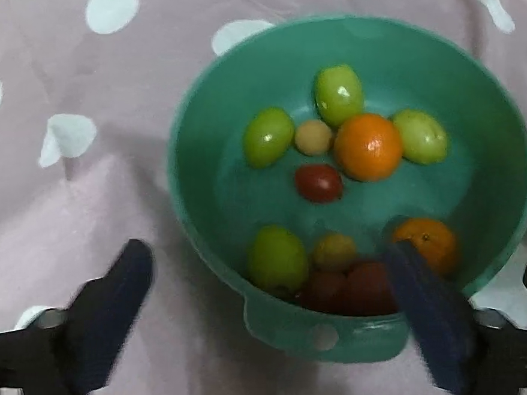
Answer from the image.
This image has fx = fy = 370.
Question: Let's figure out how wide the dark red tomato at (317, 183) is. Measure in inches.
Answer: about 1.2 in

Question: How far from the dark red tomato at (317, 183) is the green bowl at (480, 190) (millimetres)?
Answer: about 110 mm

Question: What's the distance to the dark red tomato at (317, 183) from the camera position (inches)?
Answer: about 9.3 in

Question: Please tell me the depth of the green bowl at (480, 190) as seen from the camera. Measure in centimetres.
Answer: about 21.3 cm

